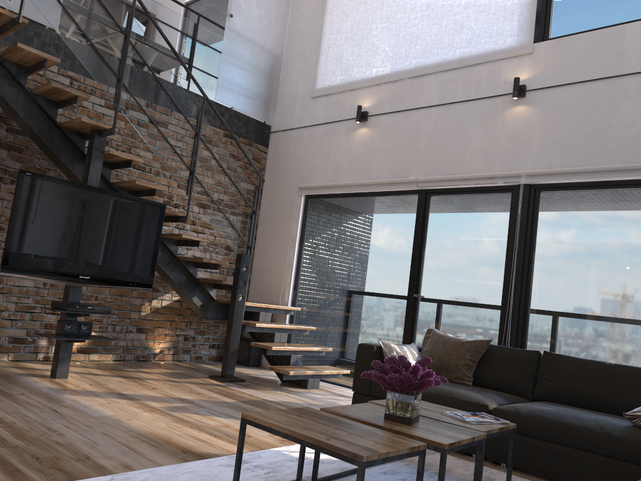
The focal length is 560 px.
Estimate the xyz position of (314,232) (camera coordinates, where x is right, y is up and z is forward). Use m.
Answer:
(-0.07, 0.19, 6.34)

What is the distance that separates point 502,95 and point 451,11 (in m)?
1.14

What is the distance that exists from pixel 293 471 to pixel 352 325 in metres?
3.09

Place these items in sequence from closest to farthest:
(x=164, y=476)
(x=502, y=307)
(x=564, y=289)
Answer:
1. (x=164, y=476)
2. (x=564, y=289)
3. (x=502, y=307)

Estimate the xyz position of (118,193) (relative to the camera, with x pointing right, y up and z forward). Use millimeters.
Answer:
(-1627, 445, 4474)

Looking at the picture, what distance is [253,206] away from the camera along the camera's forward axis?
5549 mm

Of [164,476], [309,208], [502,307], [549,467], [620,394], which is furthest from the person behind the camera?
[309,208]

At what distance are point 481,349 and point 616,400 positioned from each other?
950 mm

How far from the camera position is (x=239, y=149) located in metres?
6.63

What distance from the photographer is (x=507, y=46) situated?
16.4 ft

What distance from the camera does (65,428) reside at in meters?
3.00

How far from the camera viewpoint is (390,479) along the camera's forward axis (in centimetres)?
280

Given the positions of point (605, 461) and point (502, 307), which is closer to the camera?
point (605, 461)

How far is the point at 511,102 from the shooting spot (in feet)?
16.1

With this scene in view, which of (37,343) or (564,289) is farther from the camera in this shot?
(37,343)

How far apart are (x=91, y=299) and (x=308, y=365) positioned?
7.70 feet

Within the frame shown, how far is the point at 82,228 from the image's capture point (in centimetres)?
429

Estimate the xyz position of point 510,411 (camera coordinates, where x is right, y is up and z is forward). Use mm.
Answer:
(1138, -971, 3325)

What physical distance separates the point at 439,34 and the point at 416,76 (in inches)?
17.5

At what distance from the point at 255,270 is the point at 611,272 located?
3955 millimetres

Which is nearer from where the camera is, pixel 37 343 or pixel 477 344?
pixel 477 344

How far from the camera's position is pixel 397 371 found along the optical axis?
2.54m

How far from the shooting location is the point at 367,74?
606 centimetres
